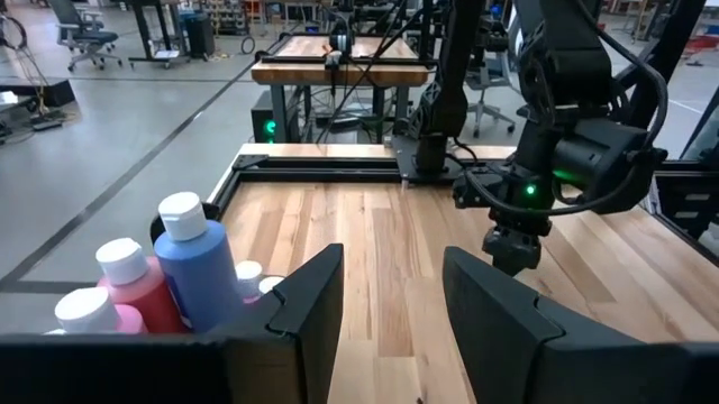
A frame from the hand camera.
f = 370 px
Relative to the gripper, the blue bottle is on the left.
